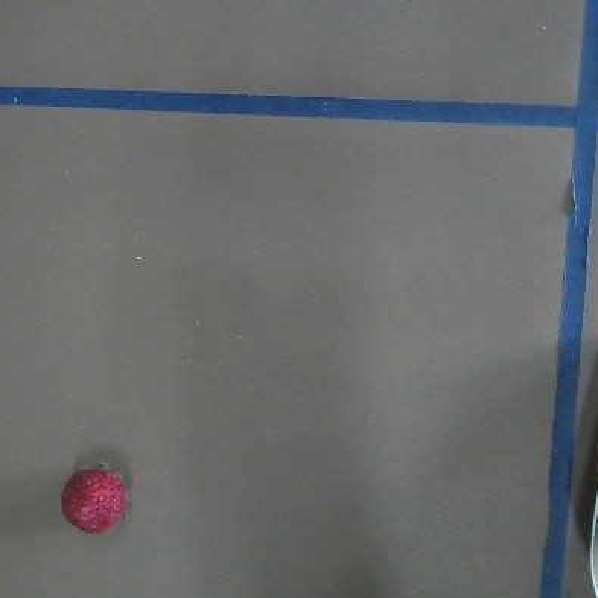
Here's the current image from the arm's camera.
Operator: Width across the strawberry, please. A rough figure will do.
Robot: 3 cm
